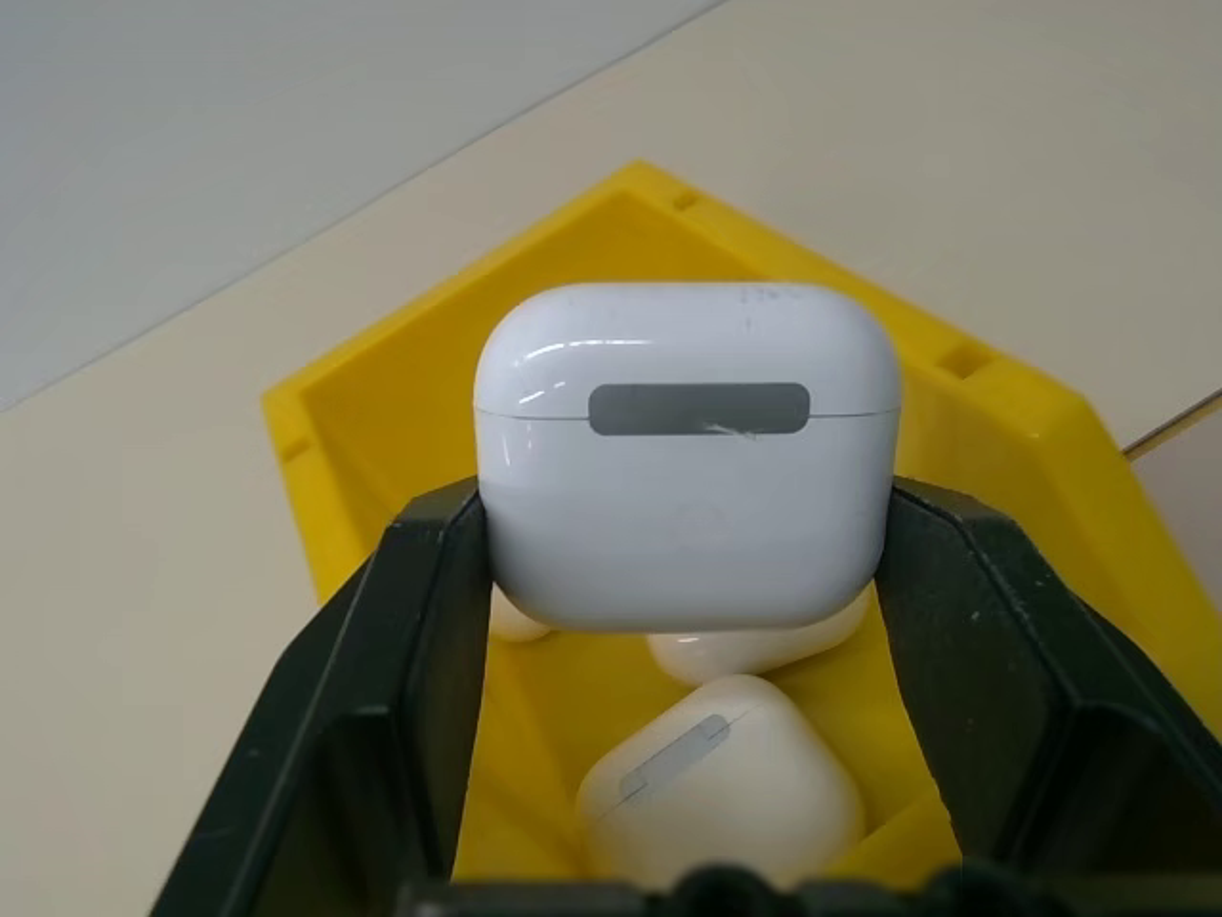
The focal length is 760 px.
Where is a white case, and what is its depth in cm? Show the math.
Position in the image: (684, 440)
Opposite edges: (478, 457), (892, 457)
Apparent span = 892 - 478 = 414 px
Physical span ~ 4.7 cm
Distance = focal length * physical span / apparent span = 760 * 4.7 / 414 = 8.6 cm
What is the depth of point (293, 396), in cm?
17.8
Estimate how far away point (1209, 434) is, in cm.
17.1
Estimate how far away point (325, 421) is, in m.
0.18
